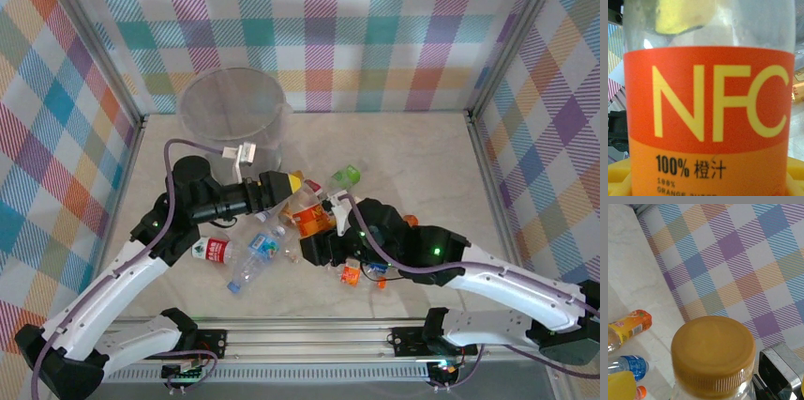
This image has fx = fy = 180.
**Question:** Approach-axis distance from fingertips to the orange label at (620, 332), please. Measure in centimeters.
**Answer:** 26.4

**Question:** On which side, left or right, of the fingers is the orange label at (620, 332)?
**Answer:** left

